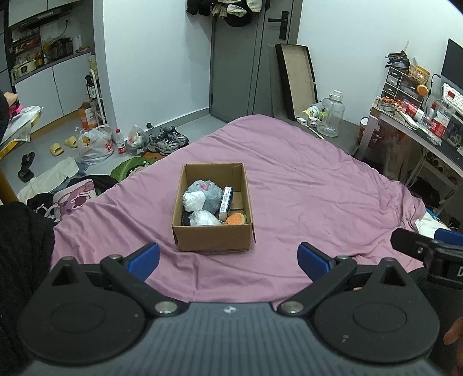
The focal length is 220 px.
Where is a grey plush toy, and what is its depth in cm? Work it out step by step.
Location: (213, 192)
Endpoints: (194, 181), (219, 206)
Apparent size = sqrt((219 - 194)^2 + (206 - 181)^2) = 35 px
Physical size: about 8.7 cm
Distance = focal length * physical size / apparent size = 220 * 8.7 / 35 = 54.7 cm
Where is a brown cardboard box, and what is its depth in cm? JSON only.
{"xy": [220, 238], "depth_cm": 41.3}
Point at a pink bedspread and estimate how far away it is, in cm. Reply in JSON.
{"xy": [311, 192], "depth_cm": 59.4}
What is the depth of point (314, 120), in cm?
98.7
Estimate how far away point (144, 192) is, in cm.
57.4
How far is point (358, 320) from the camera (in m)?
0.047
